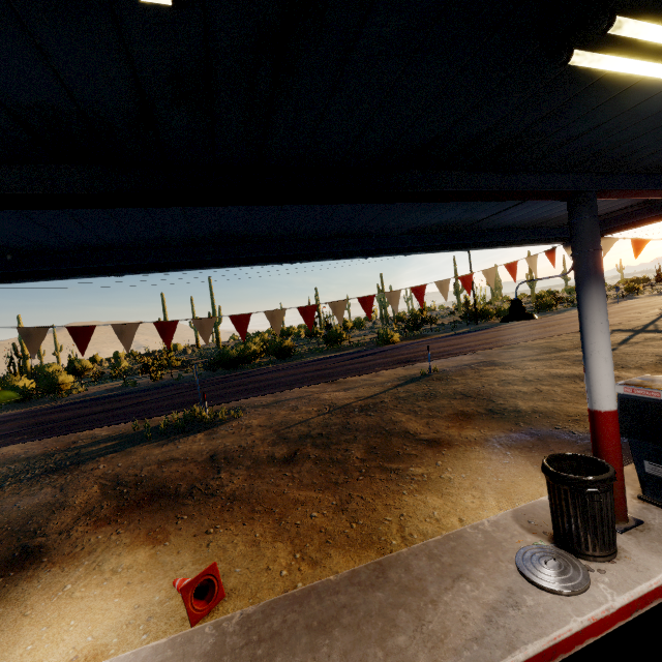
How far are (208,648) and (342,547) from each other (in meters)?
1.86

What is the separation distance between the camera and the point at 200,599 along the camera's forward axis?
376 cm

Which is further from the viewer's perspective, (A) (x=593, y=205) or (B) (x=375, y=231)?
(B) (x=375, y=231)

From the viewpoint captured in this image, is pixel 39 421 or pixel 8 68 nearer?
pixel 8 68

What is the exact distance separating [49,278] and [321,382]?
1058 centimetres

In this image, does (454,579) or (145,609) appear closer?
(454,579)

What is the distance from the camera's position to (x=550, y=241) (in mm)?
6656

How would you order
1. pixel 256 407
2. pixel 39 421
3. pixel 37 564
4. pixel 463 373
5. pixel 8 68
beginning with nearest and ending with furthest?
pixel 8 68, pixel 37 564, pixel 256 407, pixel 463 373, pixel 39 421

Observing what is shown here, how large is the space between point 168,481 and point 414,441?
5231 millimetres

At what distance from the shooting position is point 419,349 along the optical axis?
65.0ft

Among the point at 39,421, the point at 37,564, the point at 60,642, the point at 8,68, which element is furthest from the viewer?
the point at 39,421

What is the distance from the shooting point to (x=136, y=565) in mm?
4465

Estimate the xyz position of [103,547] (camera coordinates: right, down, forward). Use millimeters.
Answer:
(-3347, 3194, 4879)

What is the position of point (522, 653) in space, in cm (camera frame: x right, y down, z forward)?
(153, 257, 264)

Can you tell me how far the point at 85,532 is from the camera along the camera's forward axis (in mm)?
5301

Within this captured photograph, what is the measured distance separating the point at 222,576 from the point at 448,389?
8.34 meters

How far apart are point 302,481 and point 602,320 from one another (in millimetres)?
5277

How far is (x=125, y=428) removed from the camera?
435 inches

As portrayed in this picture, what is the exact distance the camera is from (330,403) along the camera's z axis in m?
10.7

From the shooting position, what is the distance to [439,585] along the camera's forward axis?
3.38m

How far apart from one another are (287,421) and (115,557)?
17.3 feet

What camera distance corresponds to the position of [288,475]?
21.3 ft

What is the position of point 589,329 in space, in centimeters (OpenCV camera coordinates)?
(300, -2, 385)
